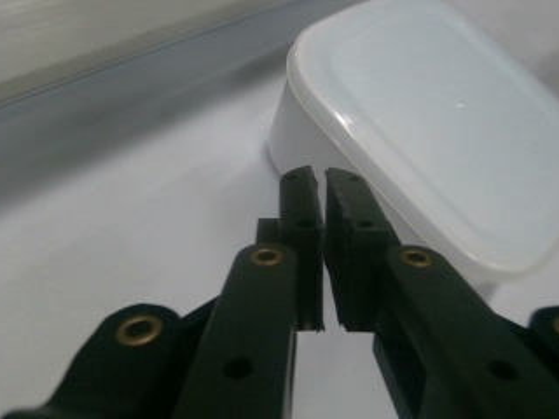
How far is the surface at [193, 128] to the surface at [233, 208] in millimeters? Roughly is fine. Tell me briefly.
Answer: About 47 millimetres.
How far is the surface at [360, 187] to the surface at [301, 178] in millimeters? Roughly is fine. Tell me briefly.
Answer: About 19 millimetres.
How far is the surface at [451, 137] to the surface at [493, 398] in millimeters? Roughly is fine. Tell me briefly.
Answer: About 119 millimetres.
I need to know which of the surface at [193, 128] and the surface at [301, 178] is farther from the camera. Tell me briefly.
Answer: That would be the surface at [193, 128].
